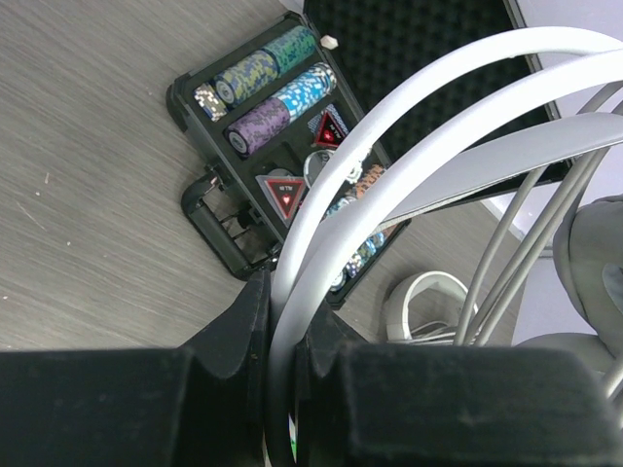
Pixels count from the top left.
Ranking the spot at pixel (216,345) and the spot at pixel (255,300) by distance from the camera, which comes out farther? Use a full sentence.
Seen from the camera, of the spot at pixel (216,345) and the spot at pixel (255,300) the further one is the spot at pixel (255,300).
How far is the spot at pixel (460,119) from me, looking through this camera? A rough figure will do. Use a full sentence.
The range from the camera to the spot at pixel (460,119) is 85 mm.
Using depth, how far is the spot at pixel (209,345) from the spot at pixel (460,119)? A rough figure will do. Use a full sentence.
The spot at pixel (209,345) and the spot at pixel (460,119) sit about 66 mm from each other.
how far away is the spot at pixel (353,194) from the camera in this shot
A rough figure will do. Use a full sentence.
From the lens, the spot at pixel (353,194) is about 558 mm away.
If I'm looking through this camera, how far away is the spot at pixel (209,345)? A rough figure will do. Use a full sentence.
The camera is separated from the spot at pixel (209,345) by 79 mm.
